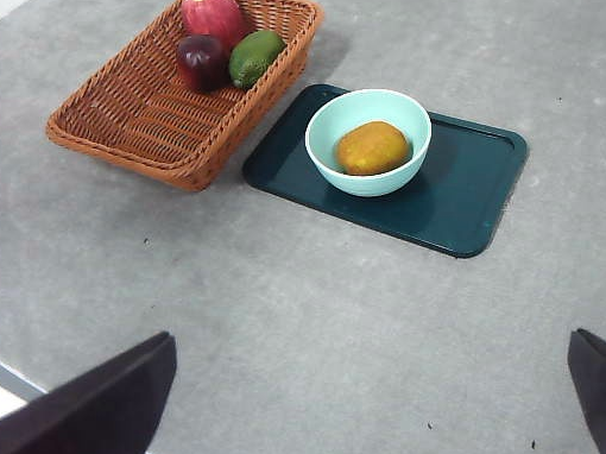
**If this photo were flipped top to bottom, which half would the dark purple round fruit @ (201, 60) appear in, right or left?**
Left.

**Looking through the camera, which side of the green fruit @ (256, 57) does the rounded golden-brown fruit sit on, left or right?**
Right.

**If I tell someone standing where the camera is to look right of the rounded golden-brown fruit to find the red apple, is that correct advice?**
No.

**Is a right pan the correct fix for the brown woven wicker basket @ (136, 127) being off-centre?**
No.

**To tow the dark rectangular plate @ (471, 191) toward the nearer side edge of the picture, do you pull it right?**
Yes.

